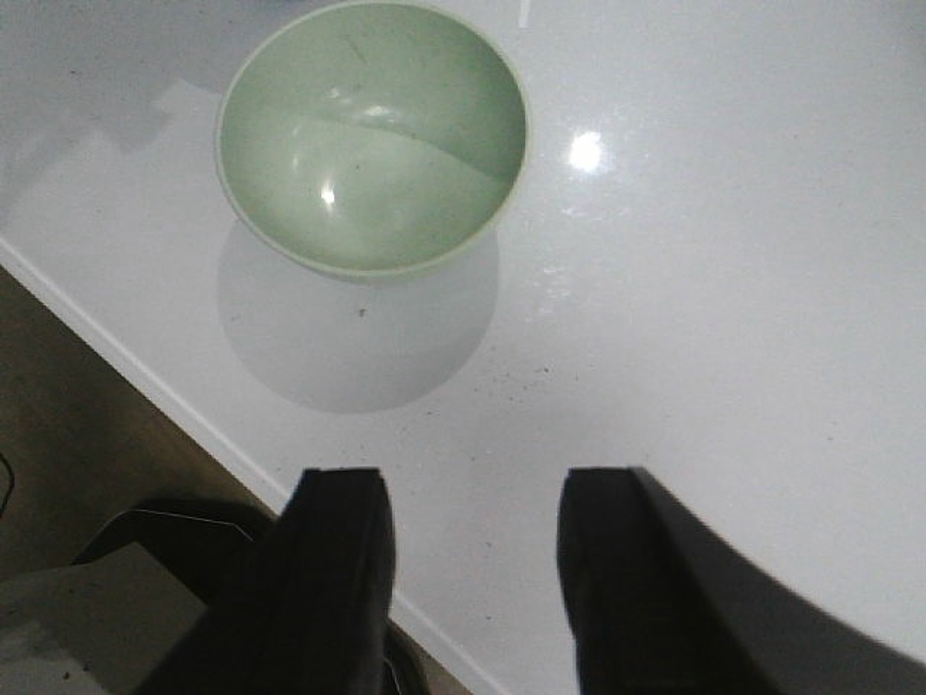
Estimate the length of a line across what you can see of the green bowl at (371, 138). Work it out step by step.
Real size ≈ 13.0 cm
Edges: (217, 139), (525, 139)
Size in the image = 525 − 217 = 308 px
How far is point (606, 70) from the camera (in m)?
0.383
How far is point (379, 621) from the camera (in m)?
0.101
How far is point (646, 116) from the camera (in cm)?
37.4
